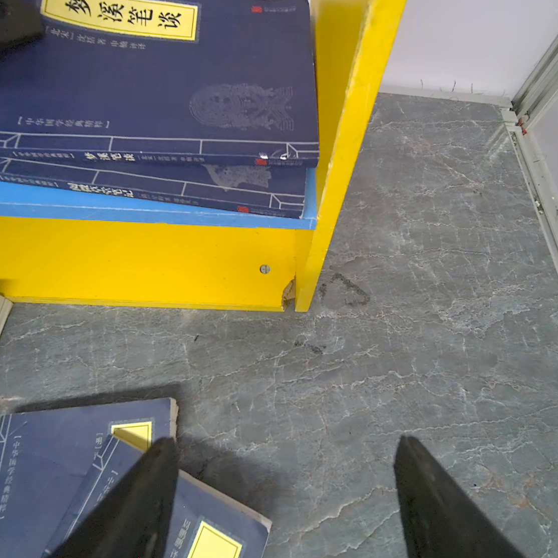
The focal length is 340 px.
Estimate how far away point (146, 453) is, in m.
0.083
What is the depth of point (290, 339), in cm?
31.3
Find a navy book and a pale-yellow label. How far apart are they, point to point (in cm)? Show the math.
Navy book: pixel (48, 443), depth ≈ 25.3 cm
Pale-yellow label: pixel (75, 3), depth ≈ 19.4 cm
Difference across the image ≈ 27.1 cm
Depth difference = 25.3 - 19.4 = 5.9 cm
Distance = sqrt(difference across the image^2 + depth difference^2) = sqrt(27.1^2 + 5.9^2) = 27.7 cm
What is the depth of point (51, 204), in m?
0.178
